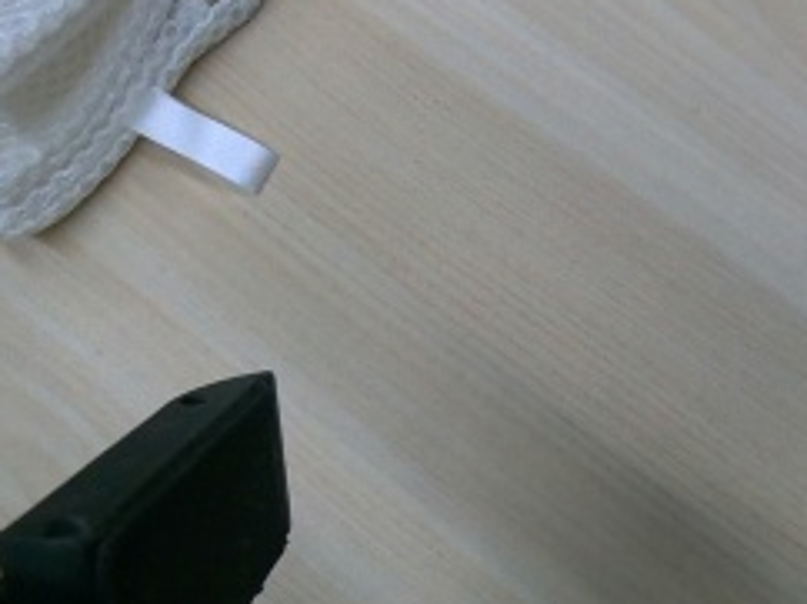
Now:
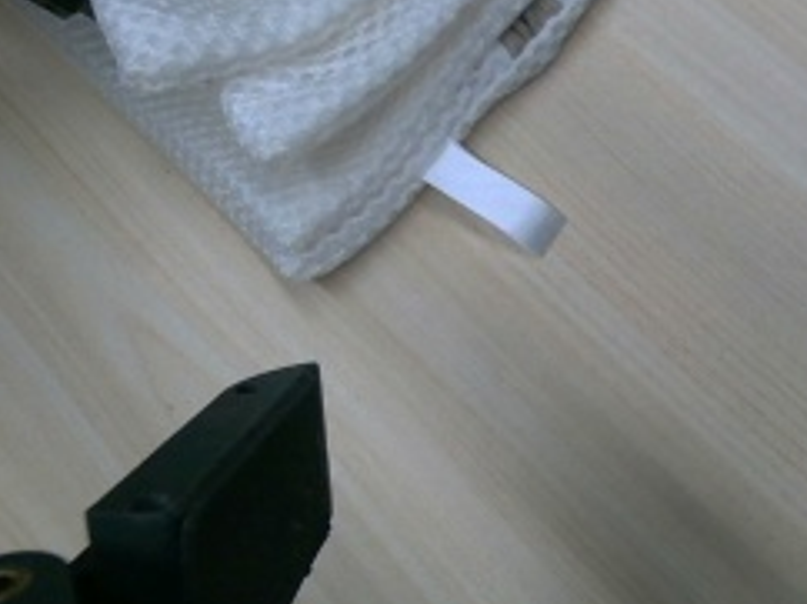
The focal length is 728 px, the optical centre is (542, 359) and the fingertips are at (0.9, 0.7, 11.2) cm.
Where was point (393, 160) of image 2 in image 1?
[97, 112]
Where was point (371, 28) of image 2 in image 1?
out of view
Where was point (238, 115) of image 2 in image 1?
out of view
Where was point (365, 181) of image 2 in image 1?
[69, 133]
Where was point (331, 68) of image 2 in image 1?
out of view
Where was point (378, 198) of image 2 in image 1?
[86, 150]
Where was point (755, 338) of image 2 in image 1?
[469, 249]
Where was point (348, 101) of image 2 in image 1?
[21, 49]
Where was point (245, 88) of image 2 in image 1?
out of view
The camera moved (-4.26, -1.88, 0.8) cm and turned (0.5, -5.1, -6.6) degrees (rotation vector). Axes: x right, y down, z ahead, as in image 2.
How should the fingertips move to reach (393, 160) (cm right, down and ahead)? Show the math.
In image 1: (97, 112)
Lens distortion: small
Without the rotation = (97, 112) rotated by (-0.5, 5.1, 6.6) degrees = (211, 87)
Parallax in x = 211 - 393 = -182 px
Pixels from centre = 211 - 542 = -331 px
Depth = (focal length * move right - pixels from centre * move ahead) / parallax = (728 * (-4.26) - (-331) * 0.8) / (-182) = (-3101.28 - (-264.8)) / (-182) = -2836.48 / (-182) = 15.6 cm
Right of the camera = (x - centre x) * depth / focal length = (393 - 542) * 15.6 / 728 = -3.2 cm
Down from the camera = (y - centre y) * depth / focal length = (160 - 359) * 15.6 / 728 = -4.3 cm
Offset = (right, down, depth) - fingertips = (-3.2, -4.3, 15.6) - (0.9, 0.7, 11.2) = (-4.1, -5.0, 4.4) cm
If I closed now, would that point be between the fingertips? no
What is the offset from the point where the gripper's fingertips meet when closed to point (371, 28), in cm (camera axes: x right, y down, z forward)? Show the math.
In image 1: out of view, so can't triangulate
Depth ~ 13.8 cm
Right of the camera = (x - centre x) * depth / focal length = (371 - 542) * 13.8 / 728 = -3.2 cm
Down from the camera = (y - centre y) * depth / focal length = (28 - 359) * 13.8 / 728 = -6.3 cm
Offset = (right, down, depth) - fingertips = (-3.2, -6.3, 13.8) - (0.9, 0.7, 11.2) = (-4.1, -7.0, 2.6) cm
If I closed now, would that point be between the fingertips? no
